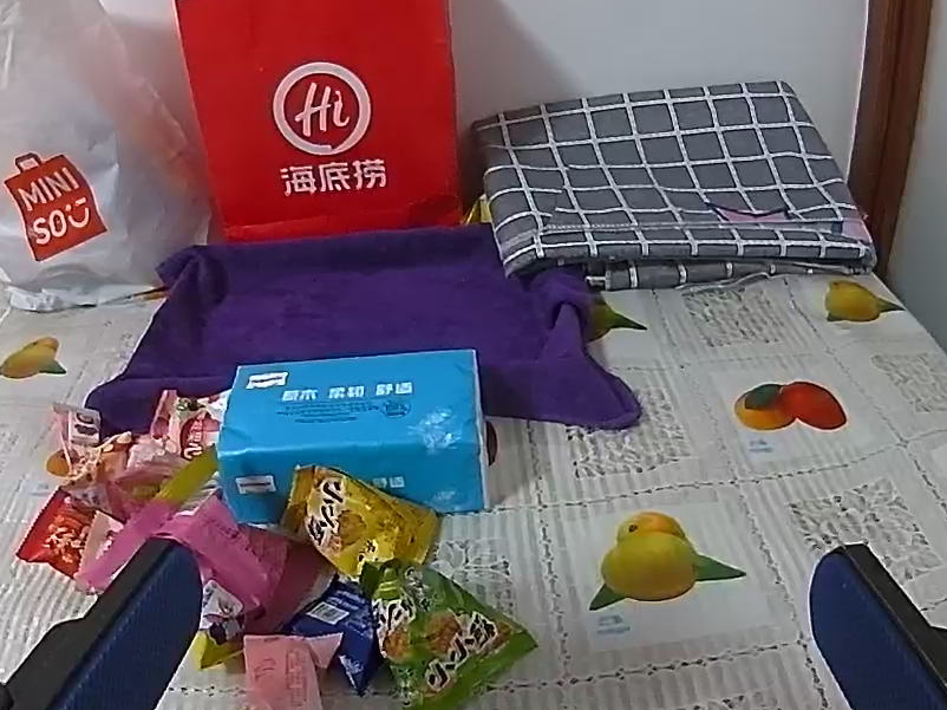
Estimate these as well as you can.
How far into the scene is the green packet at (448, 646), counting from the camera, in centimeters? 30.2 centimeters, roughly.
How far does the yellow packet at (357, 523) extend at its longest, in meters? I make the yellow packet at (357, 523) about 0.082 meters.
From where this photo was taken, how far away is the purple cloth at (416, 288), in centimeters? 61.9 centimeters, roughly.
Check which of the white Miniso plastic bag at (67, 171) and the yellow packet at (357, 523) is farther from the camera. I'd go with the white Miniso plastic bag.
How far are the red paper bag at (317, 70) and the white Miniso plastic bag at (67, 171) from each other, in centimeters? I'd say 24.5 centimeters.
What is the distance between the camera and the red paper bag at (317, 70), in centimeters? Depth: 56.3 centimeters.
